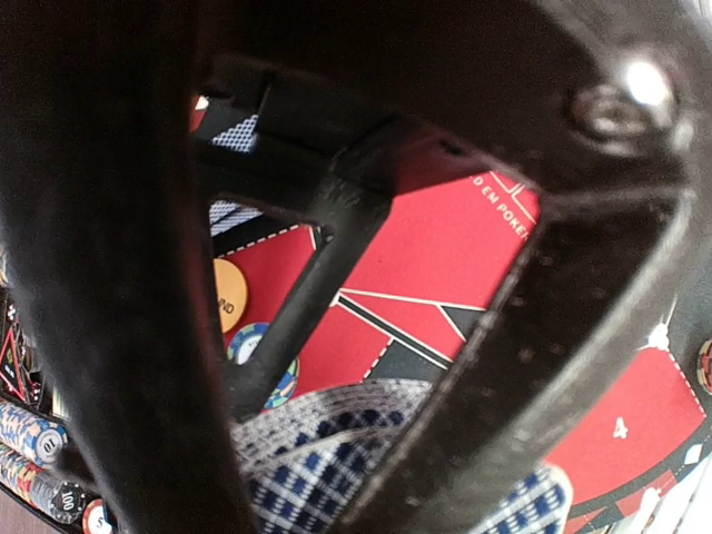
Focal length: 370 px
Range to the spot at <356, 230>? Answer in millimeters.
108 mm.
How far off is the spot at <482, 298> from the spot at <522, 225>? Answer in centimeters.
5.0 cm.
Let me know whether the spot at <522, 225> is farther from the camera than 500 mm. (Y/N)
N.
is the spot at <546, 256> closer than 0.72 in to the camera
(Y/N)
N.
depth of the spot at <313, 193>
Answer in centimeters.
10.3 cm.
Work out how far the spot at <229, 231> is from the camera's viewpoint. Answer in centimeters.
23.3 cm.
